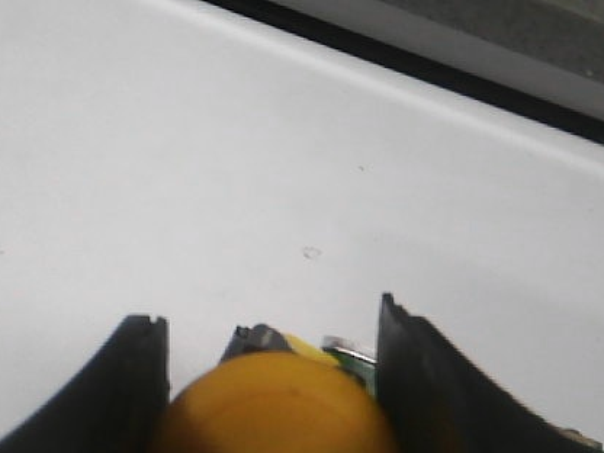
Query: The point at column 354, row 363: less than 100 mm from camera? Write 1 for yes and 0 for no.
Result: 0
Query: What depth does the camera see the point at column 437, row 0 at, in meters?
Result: I'd say 0.332 m.
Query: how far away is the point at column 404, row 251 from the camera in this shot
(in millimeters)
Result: 368 mm, roughly.
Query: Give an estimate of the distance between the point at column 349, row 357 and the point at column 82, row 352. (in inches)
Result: It comes to 5.1 in.
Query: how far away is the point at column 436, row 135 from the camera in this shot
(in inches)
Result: 15.4 in from the camera.
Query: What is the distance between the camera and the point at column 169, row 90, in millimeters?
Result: Close to 374 mm.
